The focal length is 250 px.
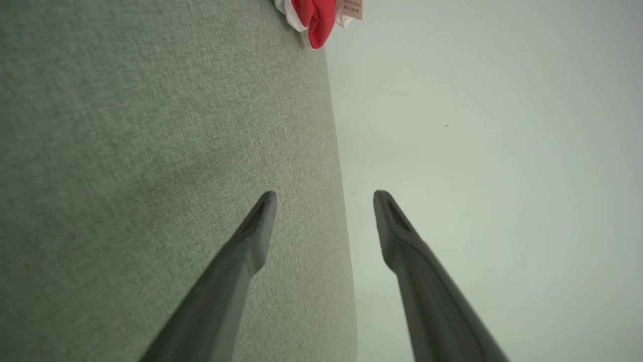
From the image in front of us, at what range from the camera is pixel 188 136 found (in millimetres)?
115

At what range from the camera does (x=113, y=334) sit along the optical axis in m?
0.09

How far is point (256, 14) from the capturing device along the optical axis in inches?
6.22

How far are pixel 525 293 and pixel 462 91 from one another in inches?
27.55

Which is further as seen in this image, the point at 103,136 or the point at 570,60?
the point at 570,60

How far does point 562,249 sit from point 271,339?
0.88 m

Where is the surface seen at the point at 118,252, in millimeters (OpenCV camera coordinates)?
(-80, 24, 93)

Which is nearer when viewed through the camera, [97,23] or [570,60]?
[97,23]

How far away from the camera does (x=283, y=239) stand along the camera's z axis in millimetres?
204

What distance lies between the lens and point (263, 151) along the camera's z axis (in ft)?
0.56

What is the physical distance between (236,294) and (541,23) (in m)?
0.70

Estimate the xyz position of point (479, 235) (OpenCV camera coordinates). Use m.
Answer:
(0.465, 0.128, 0.692)

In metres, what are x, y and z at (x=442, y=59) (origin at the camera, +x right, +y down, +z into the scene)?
(0.261, -0.283, 0.507)

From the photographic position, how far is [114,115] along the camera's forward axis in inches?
3.42

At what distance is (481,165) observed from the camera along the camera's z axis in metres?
0.60

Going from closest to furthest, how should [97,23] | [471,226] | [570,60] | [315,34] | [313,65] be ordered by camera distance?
[97,23] → [315,34] → [313,65] → [570,60] → [471,226]

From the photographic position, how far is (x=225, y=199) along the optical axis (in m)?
0.14

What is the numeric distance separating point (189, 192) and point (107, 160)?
0.123ft

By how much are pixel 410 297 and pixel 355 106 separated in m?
0.57

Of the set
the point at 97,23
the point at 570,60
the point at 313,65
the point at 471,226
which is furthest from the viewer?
the point at 471,226

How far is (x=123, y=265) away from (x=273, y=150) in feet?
0.38

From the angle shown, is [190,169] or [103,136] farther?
[190,169]

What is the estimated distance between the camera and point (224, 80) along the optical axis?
0.436ft
